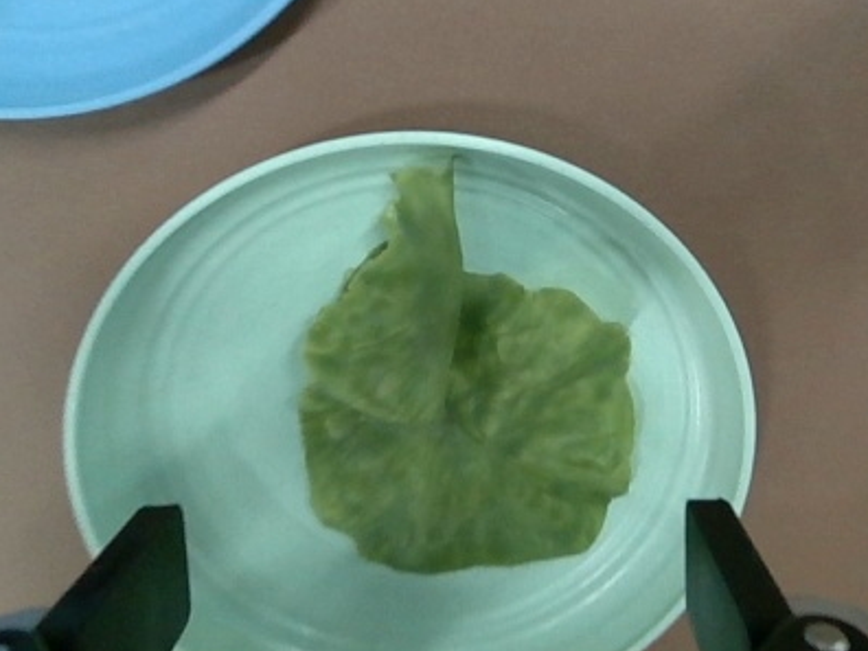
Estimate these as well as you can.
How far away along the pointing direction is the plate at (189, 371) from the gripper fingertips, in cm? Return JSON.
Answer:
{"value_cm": 9.3}
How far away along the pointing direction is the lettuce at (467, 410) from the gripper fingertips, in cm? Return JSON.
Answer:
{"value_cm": 9.2}
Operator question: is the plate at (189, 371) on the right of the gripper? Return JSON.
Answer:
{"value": false}
